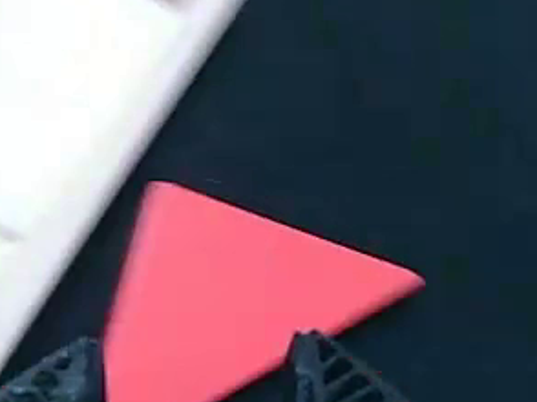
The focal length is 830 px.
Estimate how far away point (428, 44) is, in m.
0.233
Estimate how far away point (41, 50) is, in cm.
19.7
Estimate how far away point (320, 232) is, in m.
0.200
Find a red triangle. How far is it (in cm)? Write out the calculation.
Location: (232, 293)
Endpoints: (151, 183), (260, 377)
Span in the image = √((260 − 151)² + (377 − 183)²) = 223 px
Real span ≈ 4.9 cm
Distance = focal length × real span / span in the image = 830 × 4.9 / 223 = 18.2 cm
